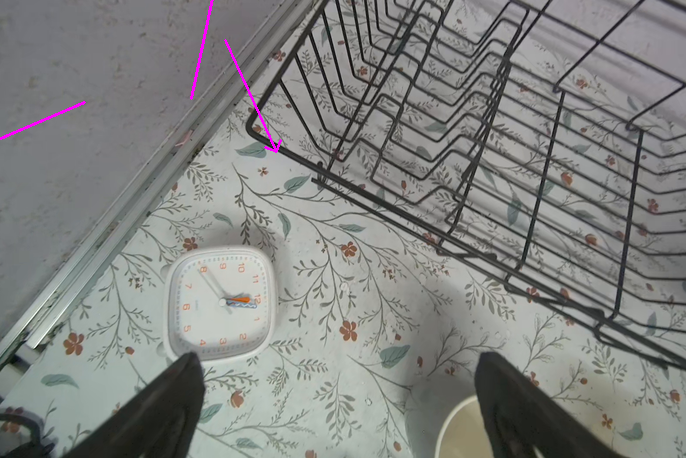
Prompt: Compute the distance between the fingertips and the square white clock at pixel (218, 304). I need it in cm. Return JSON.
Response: {"estimate_cm": 18.7}

